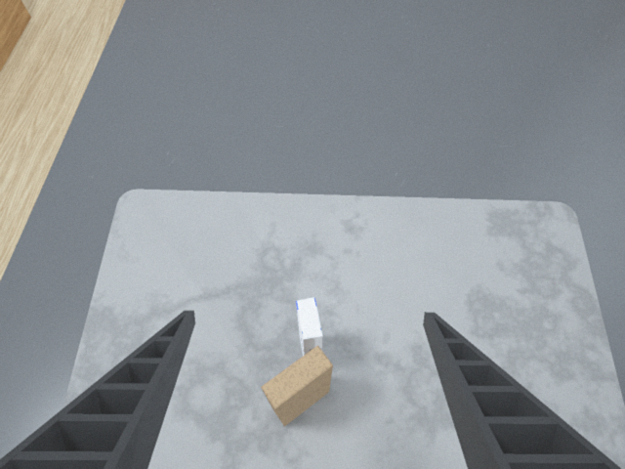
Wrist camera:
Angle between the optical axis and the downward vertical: 28°
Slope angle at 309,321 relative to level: 0°
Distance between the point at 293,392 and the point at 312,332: 4.0 cm
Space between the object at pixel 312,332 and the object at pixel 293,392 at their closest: 0.6 cm
